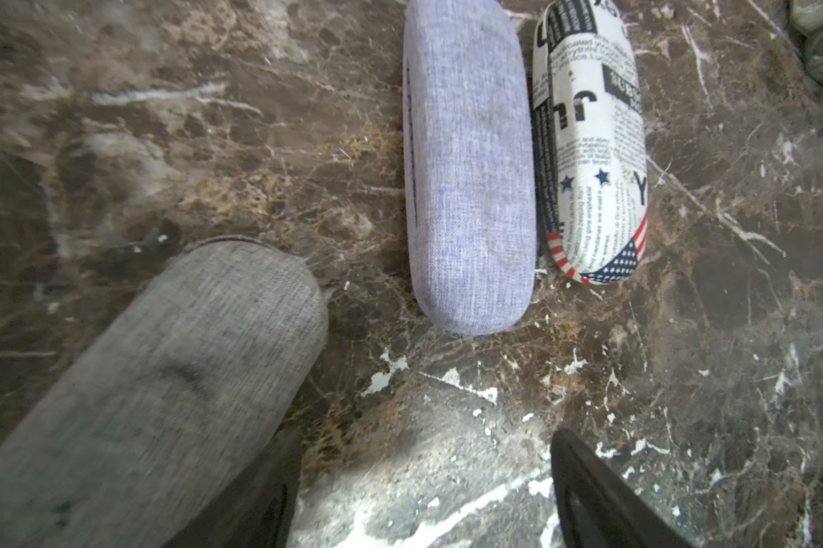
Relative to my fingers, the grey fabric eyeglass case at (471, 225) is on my right.
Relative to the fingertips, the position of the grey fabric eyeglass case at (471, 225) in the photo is higher.
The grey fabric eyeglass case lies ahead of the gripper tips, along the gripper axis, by 56 mm.
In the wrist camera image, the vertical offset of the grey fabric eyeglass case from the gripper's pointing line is 48 mm up.
